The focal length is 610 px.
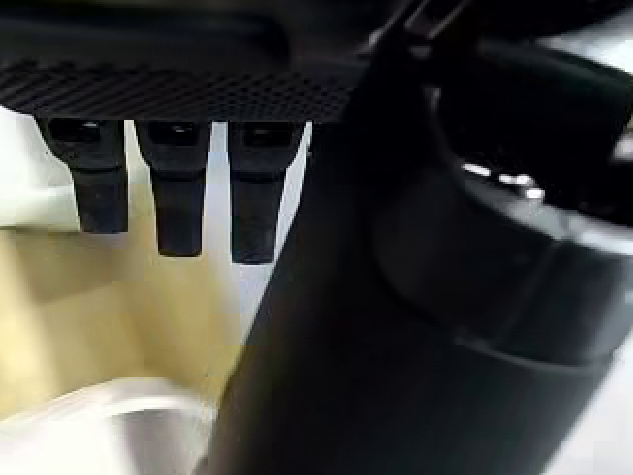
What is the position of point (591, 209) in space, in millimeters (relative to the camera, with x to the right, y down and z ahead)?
(26, -3, 62)

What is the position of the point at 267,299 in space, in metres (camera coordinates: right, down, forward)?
(-0.006, 0.007, 0.071)

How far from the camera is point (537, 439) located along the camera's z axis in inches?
2.57

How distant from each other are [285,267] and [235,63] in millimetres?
22

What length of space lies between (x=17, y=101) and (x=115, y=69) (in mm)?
24

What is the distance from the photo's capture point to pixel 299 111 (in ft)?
0.251

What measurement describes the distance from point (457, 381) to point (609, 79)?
0.030 meters

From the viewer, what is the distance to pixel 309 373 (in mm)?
65

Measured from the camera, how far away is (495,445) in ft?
0.211

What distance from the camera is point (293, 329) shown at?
0.217 feet

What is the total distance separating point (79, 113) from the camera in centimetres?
8.3

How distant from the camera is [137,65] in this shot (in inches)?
2.42

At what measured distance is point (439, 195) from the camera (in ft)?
0.174

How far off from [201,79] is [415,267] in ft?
0.106

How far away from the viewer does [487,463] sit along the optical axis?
0.066 meters

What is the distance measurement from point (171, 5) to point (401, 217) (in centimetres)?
2.8

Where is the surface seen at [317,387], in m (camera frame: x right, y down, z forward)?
(0.000, 0.016, 0.065)
